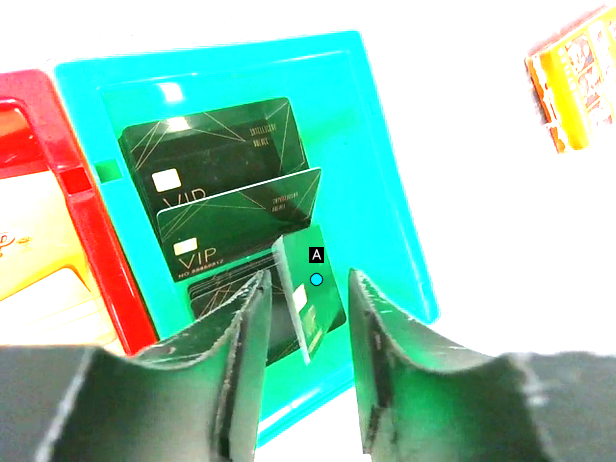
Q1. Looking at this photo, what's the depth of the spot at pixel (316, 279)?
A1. 21.9cm

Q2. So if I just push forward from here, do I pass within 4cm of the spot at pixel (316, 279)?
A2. no

